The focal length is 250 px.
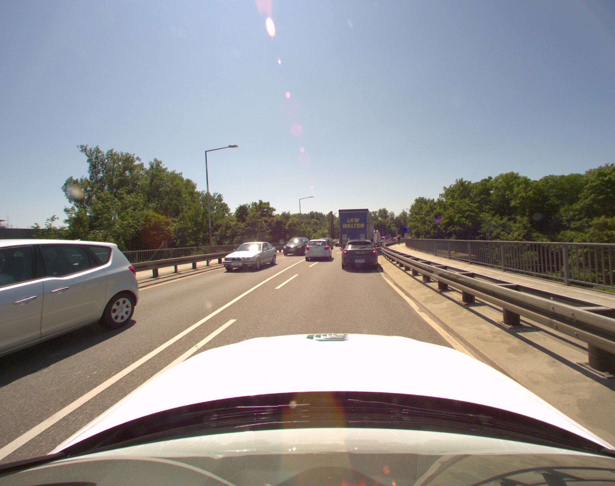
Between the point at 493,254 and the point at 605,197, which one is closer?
the point at 493,254

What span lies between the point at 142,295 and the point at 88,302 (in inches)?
44.6

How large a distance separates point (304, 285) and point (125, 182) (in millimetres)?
69612

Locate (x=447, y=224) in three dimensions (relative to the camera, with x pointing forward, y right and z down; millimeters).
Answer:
(49594, 28535, -3715)

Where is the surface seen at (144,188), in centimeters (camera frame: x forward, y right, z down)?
(6035, -3699, -1227)

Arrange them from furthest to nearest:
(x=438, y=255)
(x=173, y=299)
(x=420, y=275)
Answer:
(x=438, y=255) > (x=420, y=275) > (x=173, y=299)

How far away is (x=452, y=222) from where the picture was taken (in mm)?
50357

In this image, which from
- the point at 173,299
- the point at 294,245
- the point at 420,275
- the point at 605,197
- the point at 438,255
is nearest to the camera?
the point at 173,299

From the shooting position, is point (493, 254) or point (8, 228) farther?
point (8, 228)

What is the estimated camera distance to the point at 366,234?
21.4 metres

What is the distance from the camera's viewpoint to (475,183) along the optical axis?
65.2 metres

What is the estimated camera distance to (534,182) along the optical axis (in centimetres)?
5879

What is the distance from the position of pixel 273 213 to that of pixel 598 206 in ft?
217

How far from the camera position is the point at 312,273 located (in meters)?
11.0

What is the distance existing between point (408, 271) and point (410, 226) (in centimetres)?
5185

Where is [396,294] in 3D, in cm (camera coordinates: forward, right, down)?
(642, 231, 130)

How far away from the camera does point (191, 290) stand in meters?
7.89

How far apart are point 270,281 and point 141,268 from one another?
14.7 feet

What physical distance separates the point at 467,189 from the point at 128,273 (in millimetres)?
78345

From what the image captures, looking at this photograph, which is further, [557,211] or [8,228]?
[8,228]

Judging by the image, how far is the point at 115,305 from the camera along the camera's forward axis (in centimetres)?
475

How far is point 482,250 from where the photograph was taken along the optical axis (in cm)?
916

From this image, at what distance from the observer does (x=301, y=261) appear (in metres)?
17.1
